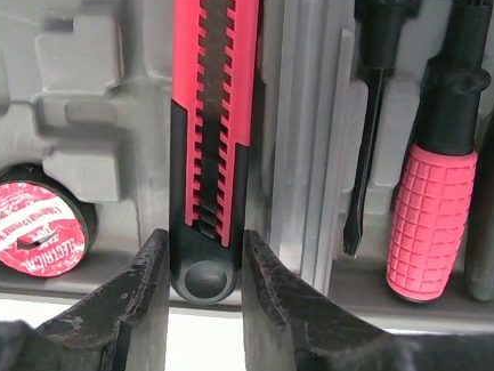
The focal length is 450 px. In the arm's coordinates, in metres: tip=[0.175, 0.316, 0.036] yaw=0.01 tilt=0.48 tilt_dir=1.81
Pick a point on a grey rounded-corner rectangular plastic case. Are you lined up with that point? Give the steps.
Grey rounded-corner rectangular plastic case: at (32, 18)
Where the gripper would land: (206, 237)
Error right in the image ≈ -0.058 m
Error up in the image ≈ 0.068 m
Image right, in the arm's axes = (cos(yaw), sin(yaw)) = (cos(0.01), sin(0.01)) = (1.000, 0.010)
Image up, in the arm's axes = (-sin(yaw), cos(yaw)) = (-0.010, 1.000)
Move = error right * image right + error up * image up = -0.058 * (1.000, 0.010) + 0.068 * (-0.010, 1.000) = (-0.059, 0.067) m
Target = tip + move = (0.175, 0.316) + (-0.059, 0.067) = (0.116, 0.383) m
Distance to move = sqrt((-0.059)^2 + 0.067^2) = 0.089 m
Lined up (within 0.02 m)? 0.089 >= 0.02, so no
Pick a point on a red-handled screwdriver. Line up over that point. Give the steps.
Red-handled screwdriver: at (432, 199)
Where the gripper would land: (206, 237)
Error right in the image ≈ 0.071 m
Error up in the image ≈ 0.017 m
Image right, in the arm's axes = (cos(yaw), sin(yaw)) = (cos(0.01), sin(0.01)) = (1.000, 0.010)
Image up, in the arm's axes = (-sin(yaw), cos(yaw)) = (-0.010, 1.000)
Move = error right * image right + error up * image up = 0.071 * (1.000, 0.010) + 0.017 * (-0.010, 1.000) = (0.071, 0.018) m
Target = tip + move = (0.175, 0.316) + (0.071, 0.018) = (0.246, 0.334) m
Distance to move = sqrt(0.071^2 + 0.018^2) = 0.073 m
Lined up already (within 0.02 m)? 0.073 >= 0.02, so no
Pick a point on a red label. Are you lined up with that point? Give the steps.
Red label: at (27, 226)
Where the gripper would land: (206, 237)
Error right in the image ≈ -0.068 m
Error up in the image ≈ -0.005 m (measured parallel to the ground, though from here the point appears above the landing spot)
Image right, in the arm's axes = (cos(yaw), sin(yaw)) = (cos(0.01), sin(0.01)) = (1.000, 0.010)
Image up, in the arm's axes = (-sin(yaw), cos(yaw)) = (-0.010, 1.000)
Move = error right * image right + error up * image up = -0.068 * (1.000, 0.010) + (-0.005) * (-0.010, 1.000) = (-0.068, -0.006) m
Target = tip + move = (0.175, 0.316) + (-0.068, -0.006) = (0.107, 0.310) m
Distance to move = sqrt((-0.068)^2 + (-0.006)^2) = 0.068 m
Lined up (within 0.02 m)? 0.068 >= 0.02, so no
